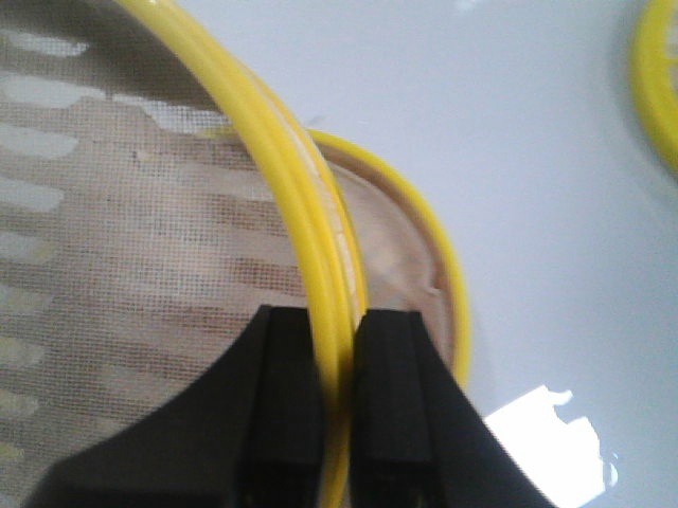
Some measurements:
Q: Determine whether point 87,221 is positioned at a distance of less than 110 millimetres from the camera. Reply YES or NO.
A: NO
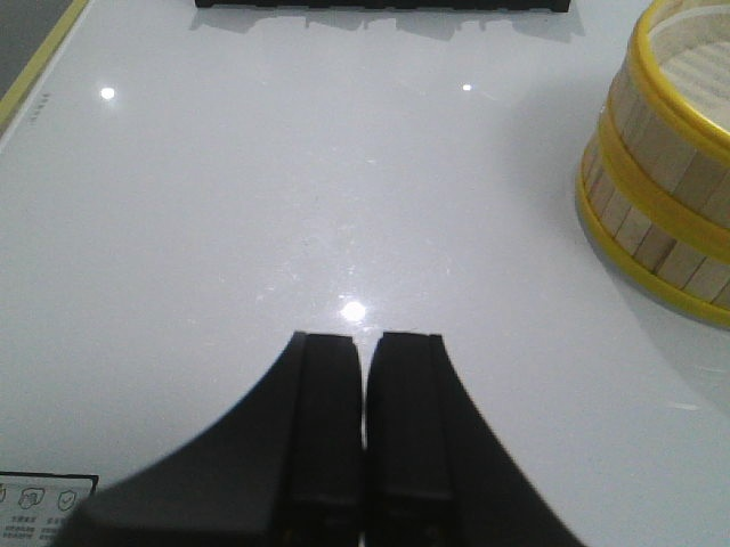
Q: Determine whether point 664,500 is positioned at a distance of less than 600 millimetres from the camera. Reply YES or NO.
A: YES
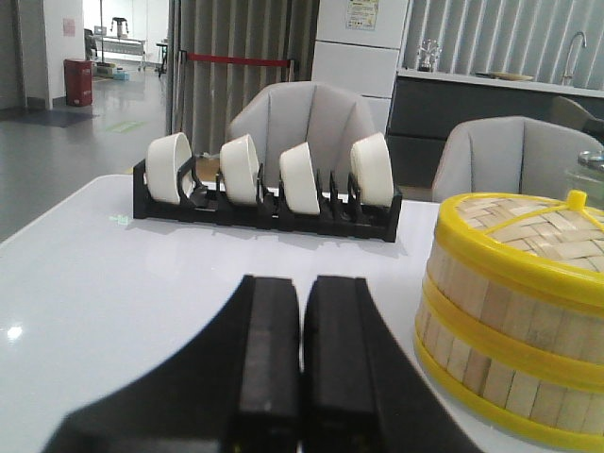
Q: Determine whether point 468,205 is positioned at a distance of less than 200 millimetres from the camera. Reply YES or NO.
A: NO
